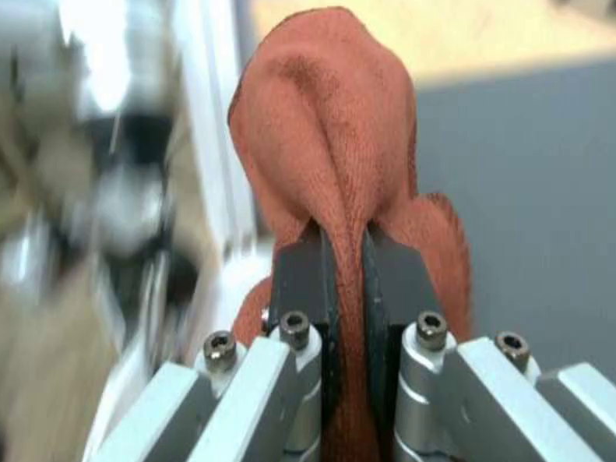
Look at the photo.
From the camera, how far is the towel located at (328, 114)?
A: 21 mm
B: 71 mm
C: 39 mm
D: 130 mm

D: 130 mm

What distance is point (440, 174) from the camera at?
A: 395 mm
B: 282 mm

B: 282 mm

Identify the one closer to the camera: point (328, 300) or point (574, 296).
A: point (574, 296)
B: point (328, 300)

B: point (328, 300)

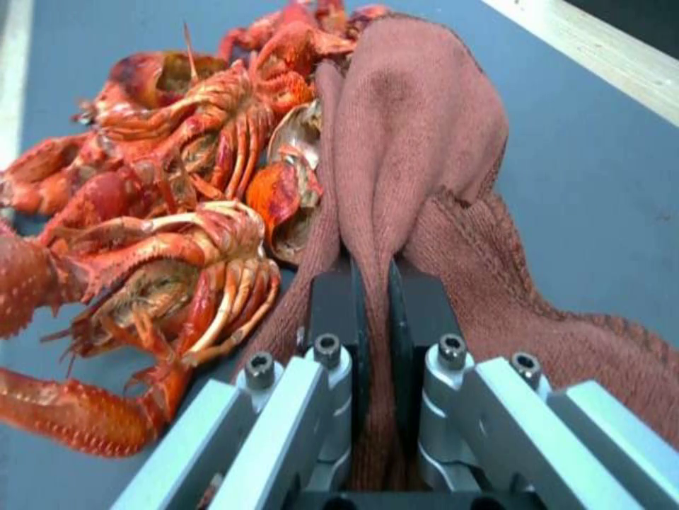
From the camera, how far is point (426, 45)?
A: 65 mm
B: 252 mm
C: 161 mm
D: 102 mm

C: 161 mm

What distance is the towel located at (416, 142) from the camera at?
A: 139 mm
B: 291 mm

A: 139 mm

